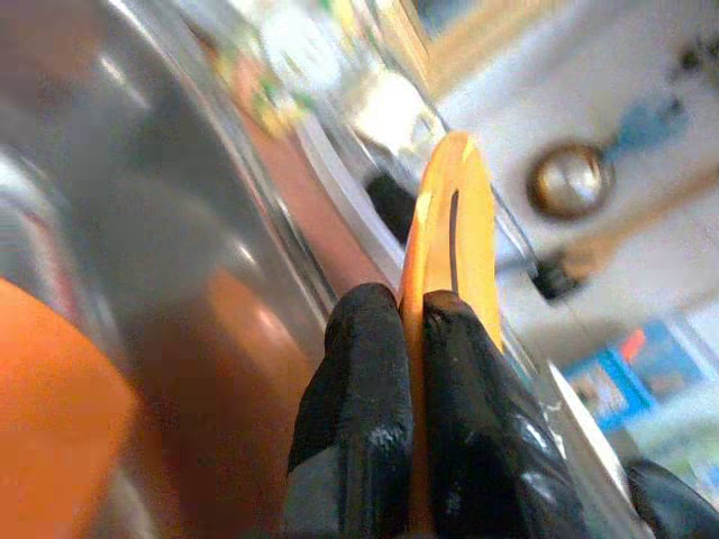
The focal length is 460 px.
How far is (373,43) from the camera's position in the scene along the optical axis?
36.2cm

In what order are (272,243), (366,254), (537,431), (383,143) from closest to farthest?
1. (537,431)
2. (272,243)
3. (366,254)
4. (383,143)

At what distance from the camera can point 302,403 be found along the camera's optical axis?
0.067 m

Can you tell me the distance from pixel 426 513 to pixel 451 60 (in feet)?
2.427

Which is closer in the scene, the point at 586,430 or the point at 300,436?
the point at 300,436

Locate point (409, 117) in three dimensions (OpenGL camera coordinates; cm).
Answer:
(5.1, 16.7, -49.5)

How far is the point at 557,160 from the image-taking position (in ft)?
2.553

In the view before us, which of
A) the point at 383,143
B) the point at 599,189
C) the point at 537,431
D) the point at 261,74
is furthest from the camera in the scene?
the point at 599,189

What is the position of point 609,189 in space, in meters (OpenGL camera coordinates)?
(0.408, 0.134, -0.745)

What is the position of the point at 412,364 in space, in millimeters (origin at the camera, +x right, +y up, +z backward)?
(9, -17, -80)

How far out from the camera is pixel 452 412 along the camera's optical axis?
2.45 inches

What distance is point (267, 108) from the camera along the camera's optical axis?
364 millimetres

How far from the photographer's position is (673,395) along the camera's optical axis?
627mm

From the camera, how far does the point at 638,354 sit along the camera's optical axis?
653 millimetres

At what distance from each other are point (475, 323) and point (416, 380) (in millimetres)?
14

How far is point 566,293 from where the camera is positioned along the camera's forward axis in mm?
777

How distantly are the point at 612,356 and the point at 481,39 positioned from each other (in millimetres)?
507

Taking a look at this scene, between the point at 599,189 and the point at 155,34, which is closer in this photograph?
the point at 155,34

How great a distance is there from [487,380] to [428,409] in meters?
0.011

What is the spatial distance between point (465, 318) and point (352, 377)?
2.5 cm

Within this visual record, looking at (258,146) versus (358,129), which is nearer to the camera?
(258,146)

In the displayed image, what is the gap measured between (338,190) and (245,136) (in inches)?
4.37

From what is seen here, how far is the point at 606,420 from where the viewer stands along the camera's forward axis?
24.79 inches
